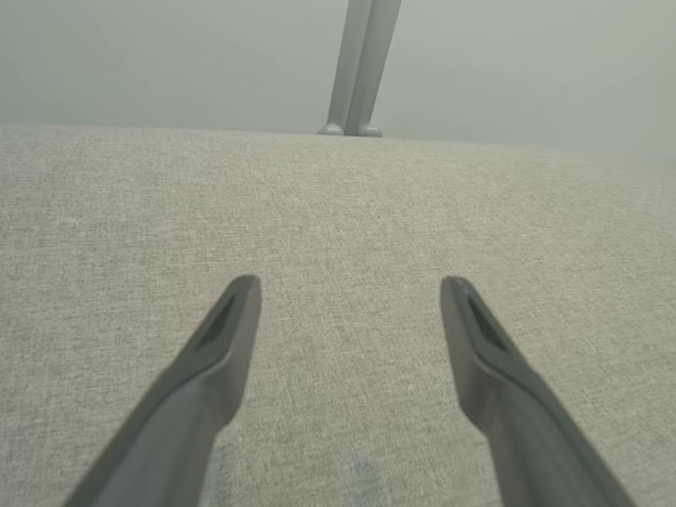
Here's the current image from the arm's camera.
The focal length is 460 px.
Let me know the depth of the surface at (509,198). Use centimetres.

31.3 centimetres

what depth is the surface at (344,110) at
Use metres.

0.674 metres

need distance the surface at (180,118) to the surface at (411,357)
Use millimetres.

526 millimetres

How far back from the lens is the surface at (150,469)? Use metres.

0.061 metres

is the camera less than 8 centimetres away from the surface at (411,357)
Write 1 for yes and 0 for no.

0

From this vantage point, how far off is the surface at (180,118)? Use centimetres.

59.9 centimetres

